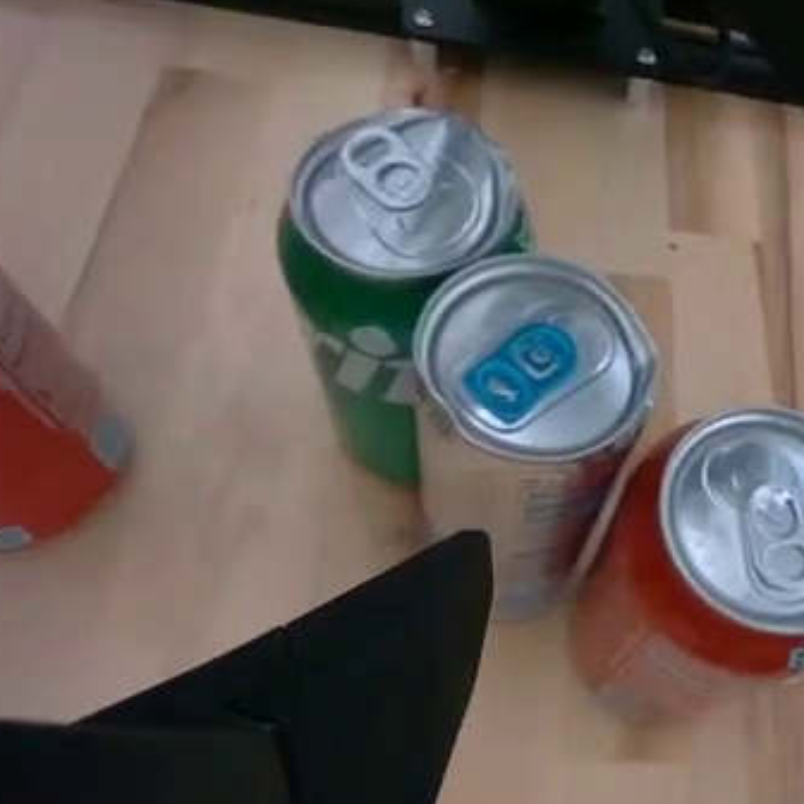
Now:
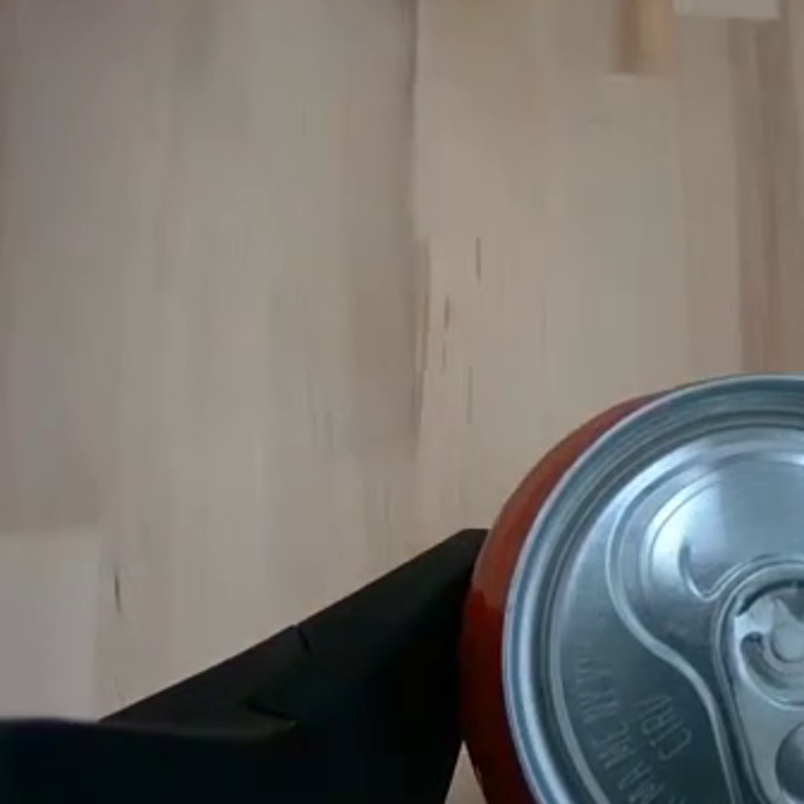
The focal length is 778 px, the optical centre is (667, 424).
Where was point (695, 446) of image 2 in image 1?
moved
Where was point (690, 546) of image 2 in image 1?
moved
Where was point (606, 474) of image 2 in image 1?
moved
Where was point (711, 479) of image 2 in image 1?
moved
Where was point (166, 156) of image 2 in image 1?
out of view
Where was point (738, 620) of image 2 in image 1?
moved
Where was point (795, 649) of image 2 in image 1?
moved
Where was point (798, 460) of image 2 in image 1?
moved
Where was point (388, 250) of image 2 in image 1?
out of view
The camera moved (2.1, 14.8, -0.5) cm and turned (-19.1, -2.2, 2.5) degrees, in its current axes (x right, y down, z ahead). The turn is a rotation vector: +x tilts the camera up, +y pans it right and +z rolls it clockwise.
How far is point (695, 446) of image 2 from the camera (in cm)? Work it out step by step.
Match in image 1: it moved, so can't triangulate
Estimated depth ≈ 7.9 cm
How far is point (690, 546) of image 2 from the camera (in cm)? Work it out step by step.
Match in image 1: it moved, so can't triangulate
Estimated depth ≈ 7.5 cm
